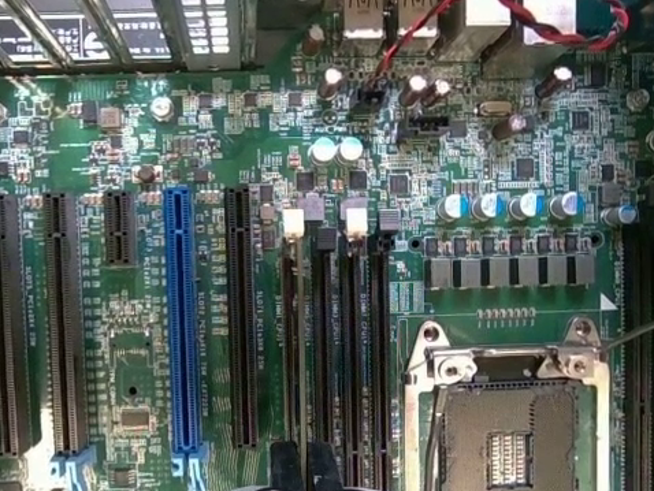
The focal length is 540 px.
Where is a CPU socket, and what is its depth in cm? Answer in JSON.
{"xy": [508, 447], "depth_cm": 19.7}
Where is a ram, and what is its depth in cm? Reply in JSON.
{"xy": [296, 343], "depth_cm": 19.3}
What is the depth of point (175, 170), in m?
0.19
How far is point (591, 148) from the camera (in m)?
0.20
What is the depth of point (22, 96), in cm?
18.9
